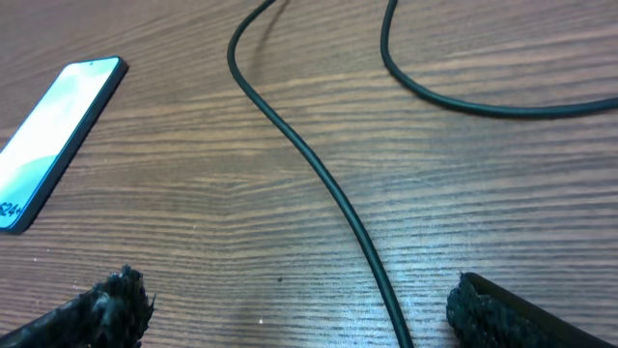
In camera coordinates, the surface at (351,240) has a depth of 5.5in.
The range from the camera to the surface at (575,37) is 6.3in.
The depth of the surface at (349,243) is 5.5in.
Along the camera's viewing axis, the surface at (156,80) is 9.9in out.
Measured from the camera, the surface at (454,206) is 5.3in away.
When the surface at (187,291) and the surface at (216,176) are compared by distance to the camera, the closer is the surface at (187,291).
